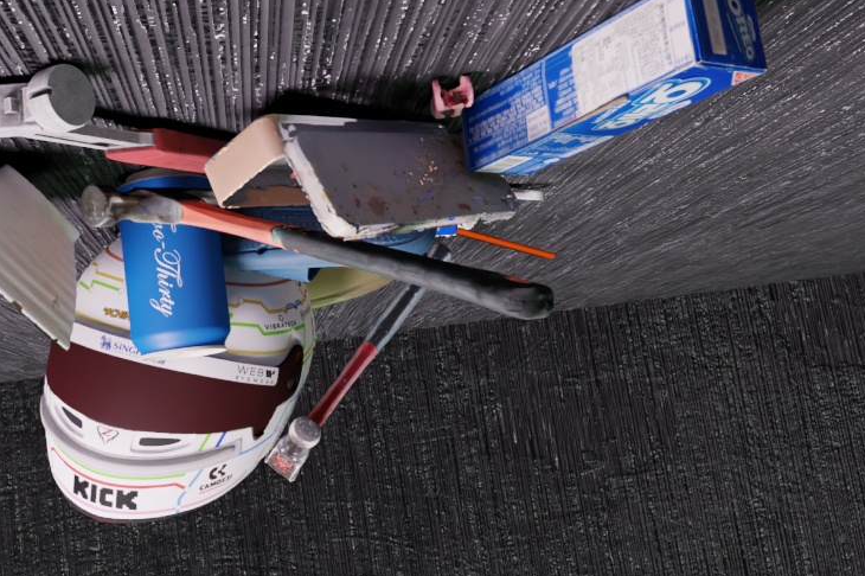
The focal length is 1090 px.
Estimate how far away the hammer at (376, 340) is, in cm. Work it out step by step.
Opposite edges: (439, 242), (277, 473)
Real size parallel to the image plane ~ 29.3 cm
Size in pixels = sqrt((439 - 277)**2 + (473 - 242)**2) = 282 px
Distance from the camera = focal length * real size / size in pixels = 1090 * 29.3 / 282 = 113.3 cm
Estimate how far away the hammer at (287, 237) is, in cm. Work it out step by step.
Opposite edges: (81, 199), (555, 303)
Real size parallel to the image plane ~ 32.0 cm
Size in pixels = sqrt((555 - 81)**2 + (303 - 199)**2) = 485 px
Distance from the camera = focal length * real size / size in pixels = 1090 * 32.0 / 485 = 71.9 cm
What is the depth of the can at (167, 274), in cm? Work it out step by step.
Opposite edges: (161, 169), (184, 356)
Real size parallel to the image plane ~ 15.1 cm
Size in pixels = sqrt((184 - 161)**2 + (356 - 169)**2) = 188 px
Distance from the camera = focal length * real size / size in pixels = 1090 * 15.1 / 188 = 87.5 cm
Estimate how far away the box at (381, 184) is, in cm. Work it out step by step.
Opposite edges: (205, 170), (510, 188)
Real size parallel to the image plane ~ 21.5 cm
Size in pixels = sqrt((510 - 205)**2 + (188 - 170)**2) = 306 px
Distance from the camera = focal length * real size / size in pixels = 1090 * 21.5 / 306 = 76.6 cm
